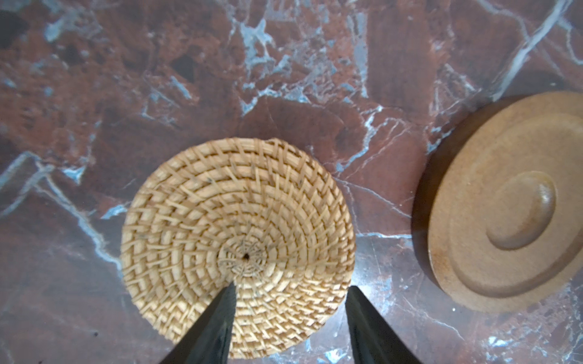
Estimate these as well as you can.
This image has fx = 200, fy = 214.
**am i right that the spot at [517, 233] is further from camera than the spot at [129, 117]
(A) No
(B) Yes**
(B) Yes

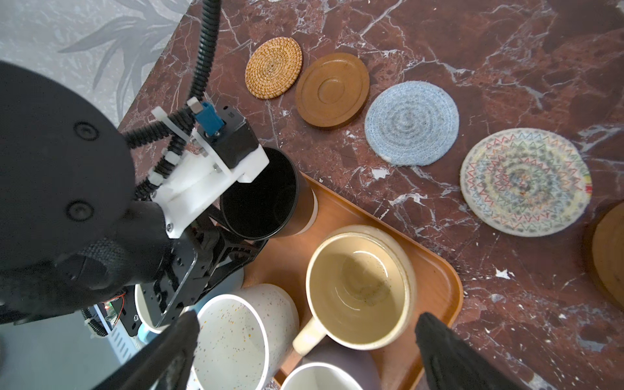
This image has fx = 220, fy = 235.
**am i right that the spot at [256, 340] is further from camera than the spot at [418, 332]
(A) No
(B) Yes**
(B) Yes

